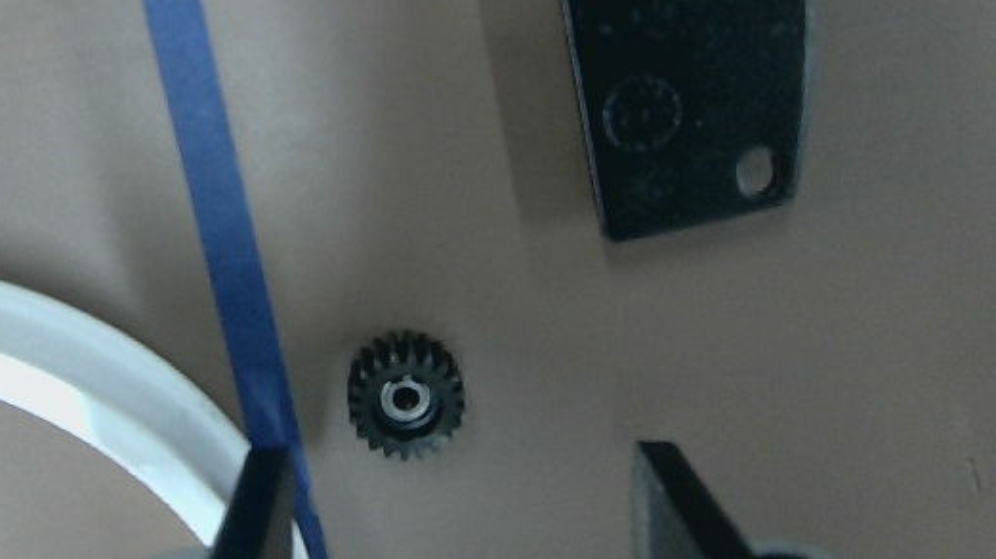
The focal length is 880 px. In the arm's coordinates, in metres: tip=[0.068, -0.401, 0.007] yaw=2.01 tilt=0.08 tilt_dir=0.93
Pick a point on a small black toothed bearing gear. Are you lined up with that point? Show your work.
Small black toothed bearing gear: pixel (405, 382)
Where the gripper would land: (450, 444)
Error right in the picture ≈ -0.009 m
Error up in the picture ≈ 0.016 m
Picture right, in the arm's axes = (cos(yaw), sin(yaw)) = (cos(2.01), sin(2.01)) = (-0.425, 0.905)
Picture up, in the arm's axes = (-sin(yaw), cos(yaw)) = (-0.905, -0.425)
Move = error right · picture right + error up · picture up = -0.009 · (-0.425, 0.905) + 0.016 · (-0.905, -0.425) = (-0.011, -0.015) m
Target = tip + move = (0.068, -0.401) + (-0.011, -0.015) = (0.057, -0.416) m
Distance to move = √((-0.011)² + (-0.015)²) = 0.019 m
Lined up (within 0.02 m)? 0.019 < 0.02, so yes
